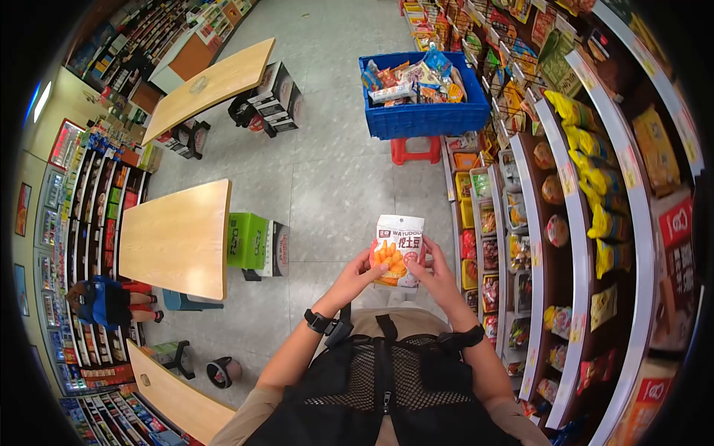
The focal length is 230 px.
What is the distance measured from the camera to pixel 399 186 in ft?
5.375

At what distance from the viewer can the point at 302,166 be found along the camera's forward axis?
5.857 feet

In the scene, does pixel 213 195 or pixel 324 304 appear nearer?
pixel 324 304

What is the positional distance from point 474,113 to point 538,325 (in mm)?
945

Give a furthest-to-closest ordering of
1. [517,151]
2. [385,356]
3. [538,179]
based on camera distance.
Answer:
[517,151] > [538,179] > [385,356]

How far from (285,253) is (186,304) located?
0.983 m

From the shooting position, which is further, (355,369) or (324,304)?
(324,304)

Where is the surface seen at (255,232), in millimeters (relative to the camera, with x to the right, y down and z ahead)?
(-659, 28, 1319)

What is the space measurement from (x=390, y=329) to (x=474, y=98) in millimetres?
1091

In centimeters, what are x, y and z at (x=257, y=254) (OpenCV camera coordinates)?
(-66.6, 17.3, 136.0)

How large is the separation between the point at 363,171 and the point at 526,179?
4.138ft

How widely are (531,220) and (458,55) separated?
3.229 ft

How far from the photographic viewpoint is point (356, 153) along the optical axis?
5.661 feet

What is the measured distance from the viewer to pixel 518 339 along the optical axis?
0.627 meters

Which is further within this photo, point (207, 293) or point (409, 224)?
point (207, 293)

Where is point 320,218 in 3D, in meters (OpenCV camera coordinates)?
(-0.308, -0.071, 1.713)

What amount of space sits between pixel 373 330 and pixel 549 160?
714 mm

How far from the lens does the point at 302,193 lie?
5.807 ft

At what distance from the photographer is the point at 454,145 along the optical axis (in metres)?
1.350

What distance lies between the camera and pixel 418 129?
41.14 inches

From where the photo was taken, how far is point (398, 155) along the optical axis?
5.113ft

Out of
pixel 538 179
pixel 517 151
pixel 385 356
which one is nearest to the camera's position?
pixel 385 356

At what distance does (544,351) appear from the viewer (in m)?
0.449
